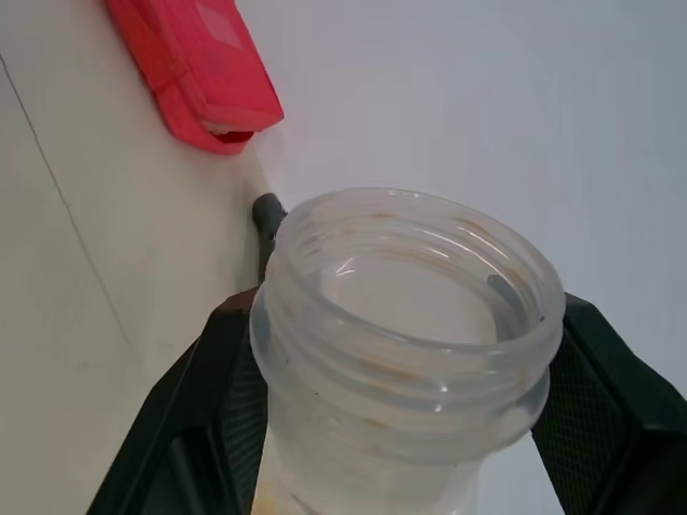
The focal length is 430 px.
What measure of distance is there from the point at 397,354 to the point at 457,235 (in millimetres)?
33

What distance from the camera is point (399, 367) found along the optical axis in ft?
0.200

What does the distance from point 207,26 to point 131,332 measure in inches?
12.95

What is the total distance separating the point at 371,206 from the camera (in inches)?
3.40

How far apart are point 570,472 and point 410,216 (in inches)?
2.07

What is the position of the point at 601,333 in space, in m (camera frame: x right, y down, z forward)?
(0.044, 0.013, 0.069)

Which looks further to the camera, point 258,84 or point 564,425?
point 258,84

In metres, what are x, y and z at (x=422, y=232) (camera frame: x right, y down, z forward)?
(0.018, -0.004, 0.087)

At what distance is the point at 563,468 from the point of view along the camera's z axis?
69mm

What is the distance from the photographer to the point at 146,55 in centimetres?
37.9

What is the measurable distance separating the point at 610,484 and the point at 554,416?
0.042ft

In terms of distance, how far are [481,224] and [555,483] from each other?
4.7cm

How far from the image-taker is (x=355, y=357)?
0.063 metres

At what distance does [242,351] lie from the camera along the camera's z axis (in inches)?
2.62

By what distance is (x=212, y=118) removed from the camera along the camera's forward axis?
419 millimetres

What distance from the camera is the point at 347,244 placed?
3.46 inches

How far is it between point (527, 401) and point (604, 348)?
1.5cm

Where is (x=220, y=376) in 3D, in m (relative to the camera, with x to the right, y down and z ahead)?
(-0.017, 0.018, 0.062)

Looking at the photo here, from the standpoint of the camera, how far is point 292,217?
0.082 m

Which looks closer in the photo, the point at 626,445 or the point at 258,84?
the point at 626,445

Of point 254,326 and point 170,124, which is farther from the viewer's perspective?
point 170,124
